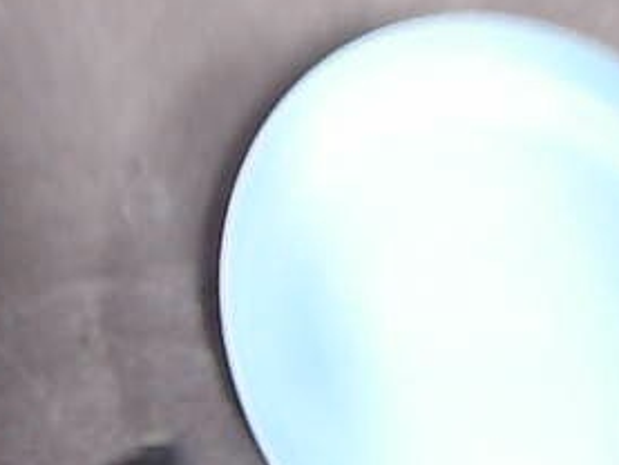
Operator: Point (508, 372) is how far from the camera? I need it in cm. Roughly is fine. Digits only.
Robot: 32
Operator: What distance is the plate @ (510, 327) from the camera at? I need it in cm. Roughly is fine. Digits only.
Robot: 32
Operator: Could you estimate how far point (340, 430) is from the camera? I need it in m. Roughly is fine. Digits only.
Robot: 0.29
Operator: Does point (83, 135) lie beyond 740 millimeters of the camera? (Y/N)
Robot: N
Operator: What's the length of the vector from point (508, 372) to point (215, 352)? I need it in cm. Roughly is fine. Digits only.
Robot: 9
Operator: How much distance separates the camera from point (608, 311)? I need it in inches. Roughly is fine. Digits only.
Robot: 13
